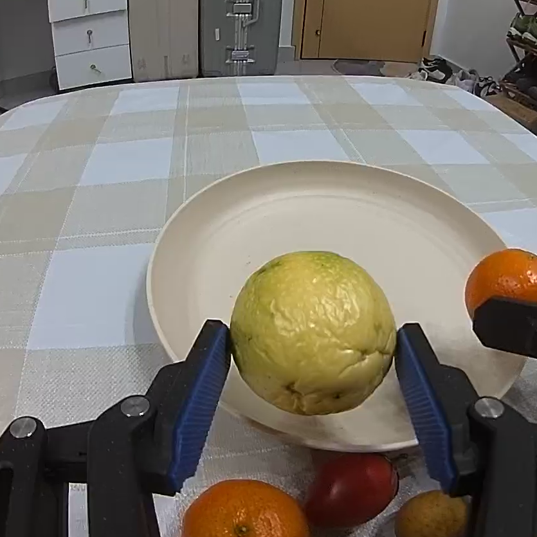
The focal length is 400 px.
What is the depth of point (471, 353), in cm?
18.0
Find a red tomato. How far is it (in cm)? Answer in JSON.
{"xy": [352, 487], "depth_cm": 11.3}
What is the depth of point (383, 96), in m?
0.501
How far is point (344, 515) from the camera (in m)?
0.107
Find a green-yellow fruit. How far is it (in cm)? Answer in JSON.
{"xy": [313, 324], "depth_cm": 9.4}
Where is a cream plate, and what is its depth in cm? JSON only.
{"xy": [420, 243], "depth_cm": 24.1}
